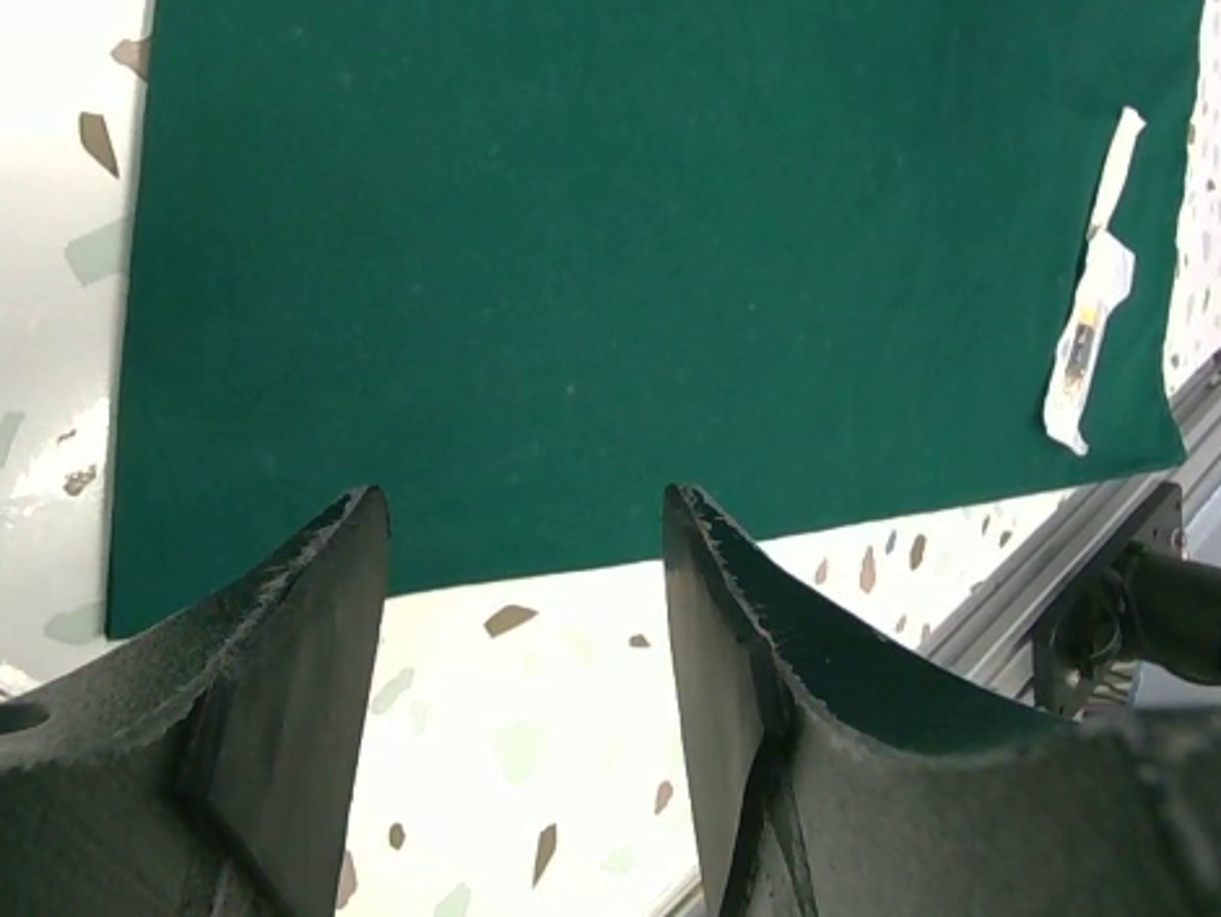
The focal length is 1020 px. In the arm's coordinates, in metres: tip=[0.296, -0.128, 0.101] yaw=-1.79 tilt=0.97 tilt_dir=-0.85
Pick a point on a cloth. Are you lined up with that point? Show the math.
Cloth: pixel (645, 76)
Going straight down, the gripper lands at: (255, 406)
Offset right in the picture ≈ 0.117 m
Offset up in the picture ≈ 0.080 m
Picture right, in the arm's axes = (cos(yaw), sin(yaw)) = (cos(-1.79), sin(-1.79)) = (-0.217, -0.976)
Picture up, in the arm's axes = (-sin(yaw), cos(yaw)) = (0.976, -0.217)
Move = offset right * picture right + offset up * picture up = 0.117 * (-0.217, -0.976) + 0.080 * (0.976, -0.217) = (0.053, -0.132) m
Target = tip + move = (0.296, -0.128) + (0.053, -0.132) = (0.349, -0.260) m
Length of the move = sqrt(0.053^2 + (-0.132)^2) = 0.142 m
Lined up (within 0.02 m)? 0.142 >= 0.02, so no
